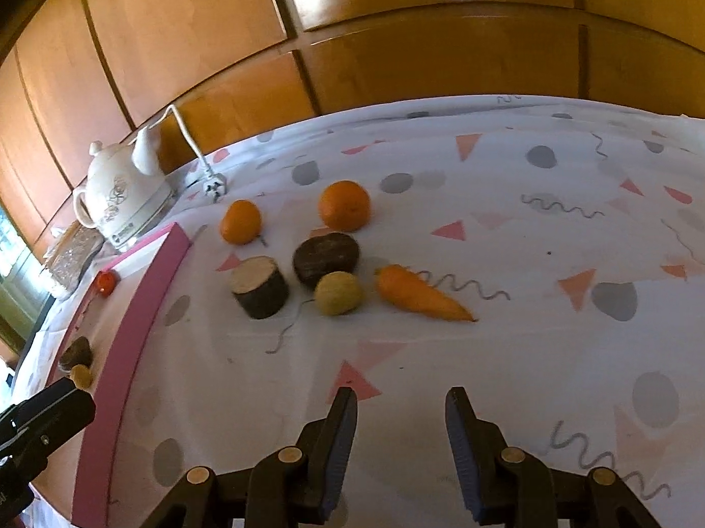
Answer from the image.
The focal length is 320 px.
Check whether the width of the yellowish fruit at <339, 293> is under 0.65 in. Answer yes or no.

No.

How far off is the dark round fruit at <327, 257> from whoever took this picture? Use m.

0.183 m.

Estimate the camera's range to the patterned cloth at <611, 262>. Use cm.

16.4 cm.

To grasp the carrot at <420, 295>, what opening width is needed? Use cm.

1.7 cm.

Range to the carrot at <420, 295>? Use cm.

16.4 cm.

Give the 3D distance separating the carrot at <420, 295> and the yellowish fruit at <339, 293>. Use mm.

44 mm.

